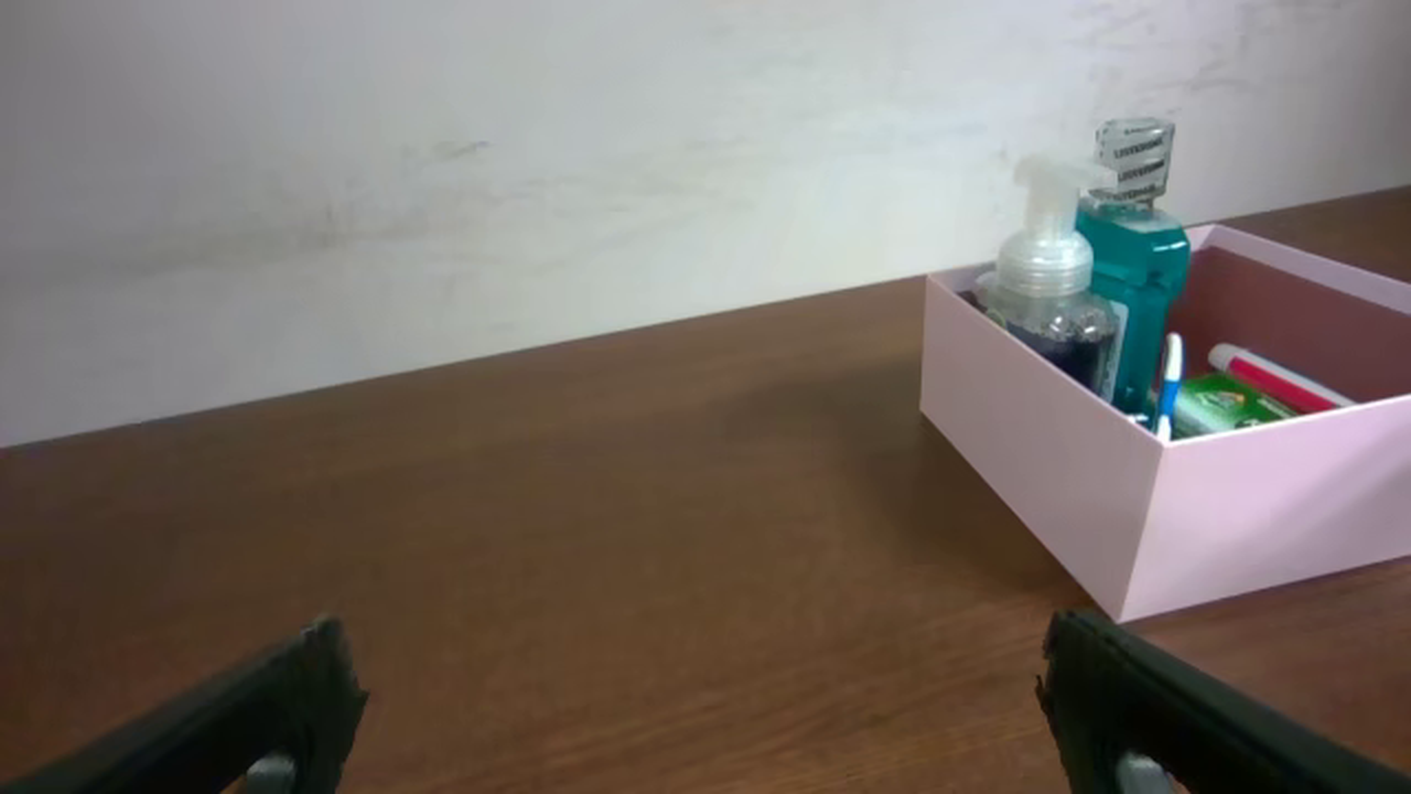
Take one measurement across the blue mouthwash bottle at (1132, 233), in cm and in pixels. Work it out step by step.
Physical span ~ 13.0 cm
Endpoints: (1118, 120), (1152, 382)
Span in pixels = sqrt((1152 - 1118)**2 + (382 - 120)**2) = 264 px
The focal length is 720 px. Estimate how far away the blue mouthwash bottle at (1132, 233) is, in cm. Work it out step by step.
Distance from the camera = focal length * physical span / span in pixels = 720 * 13.0 / 264 = 35.5 cm
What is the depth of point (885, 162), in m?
0.63
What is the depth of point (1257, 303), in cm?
43.1
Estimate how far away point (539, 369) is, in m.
0.58
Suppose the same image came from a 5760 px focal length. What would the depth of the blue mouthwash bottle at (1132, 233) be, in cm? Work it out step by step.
Distance from the camera = focal length * physical span / span in pixels = 5760 * 13.0 / 264 = 283.6 cm
